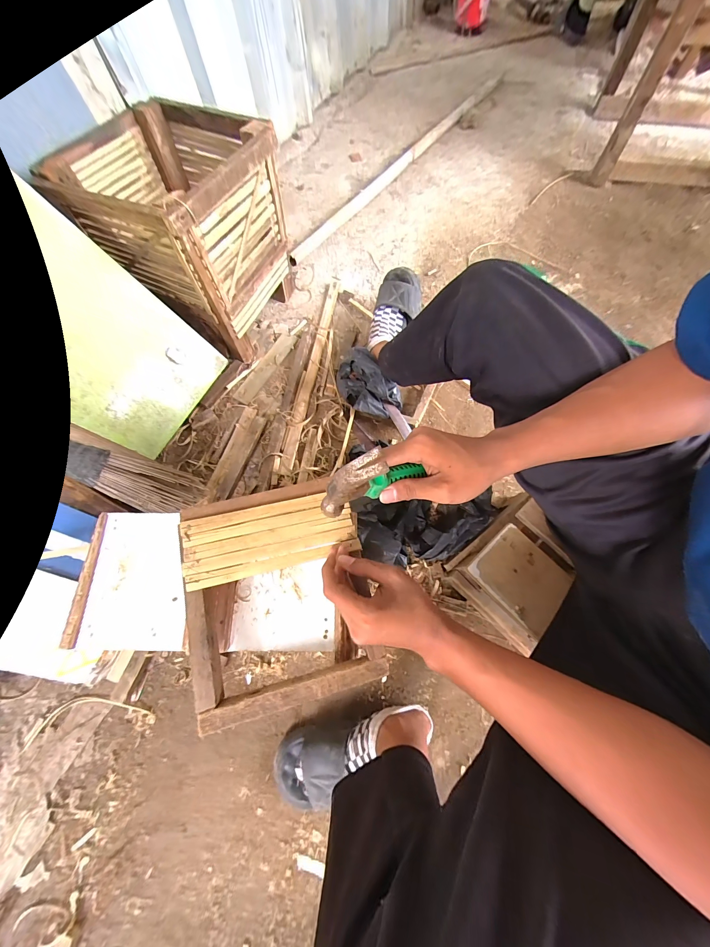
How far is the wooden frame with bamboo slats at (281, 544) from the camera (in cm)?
37.6
